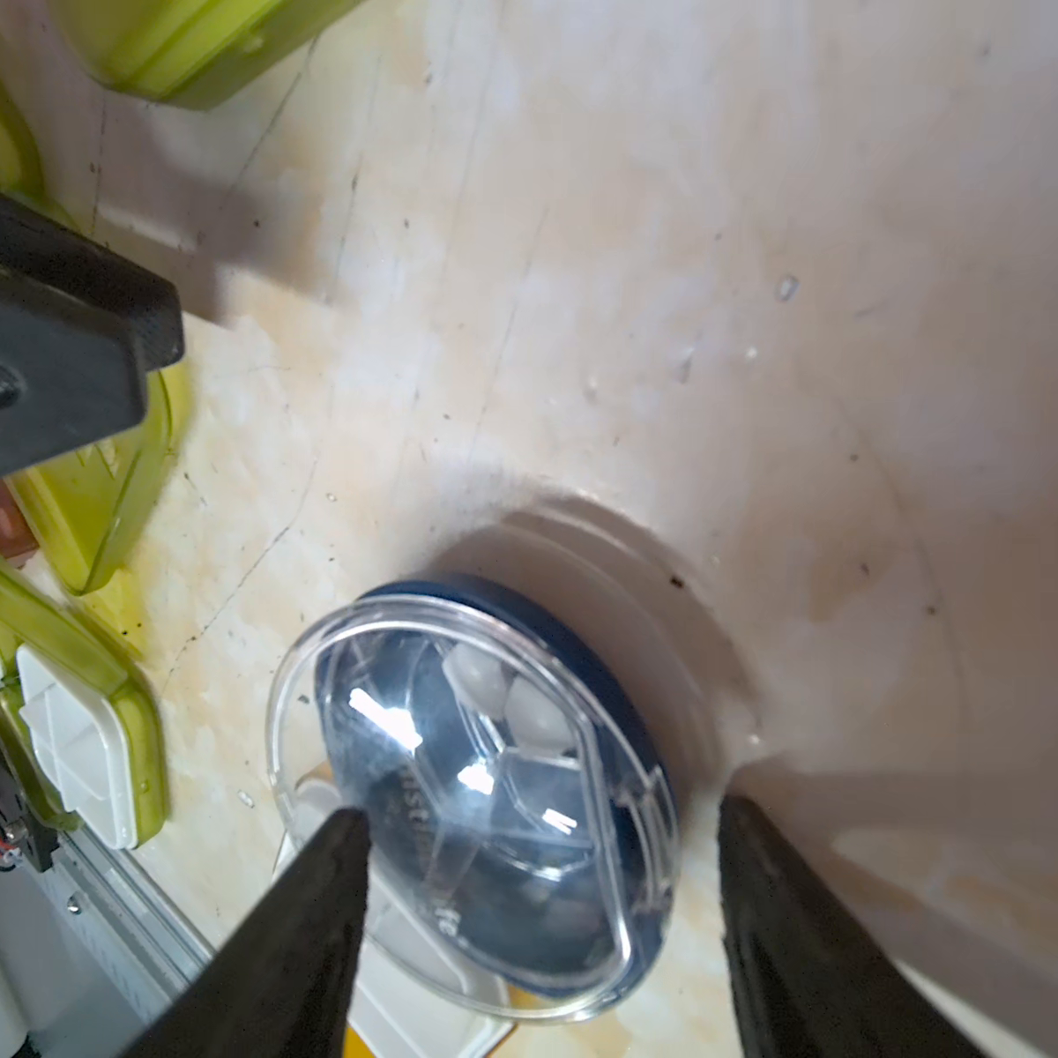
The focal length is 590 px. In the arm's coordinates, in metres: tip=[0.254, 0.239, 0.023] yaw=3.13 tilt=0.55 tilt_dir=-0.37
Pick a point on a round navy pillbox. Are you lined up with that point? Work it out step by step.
Round navy pillbox: pixel (473, 733)
Where the gripper would land: (566, 820)
Error right in the picture ≈ -0.019 m
Error up in the picture ≈ 0.010 m
Picture right, in the arm's axes = (cos(yaw), sin(yaw)) = (cos(3.13), sin(3.13)) = (-1.000, 0.012)
Picture up, in the arm's axes = (-sin(yaw), cos(yaw)) = (-0.012, -1.000)
Move = error right × picture right + error up × picture up = -0.019 × (-1.000, 0.012) + 0.010 × (-0.012, -1.000) = (0.019, -0.010) m
Goal = tip + move = (0.254, 0.239) + (0.019, -0.010) = (0.273, 0.229) m
Length of the move = √(0.019² + (-0.010)²) = 0.021 m
Lined up (within 0.02 m)? 0.021 ≥ 0.02, so no
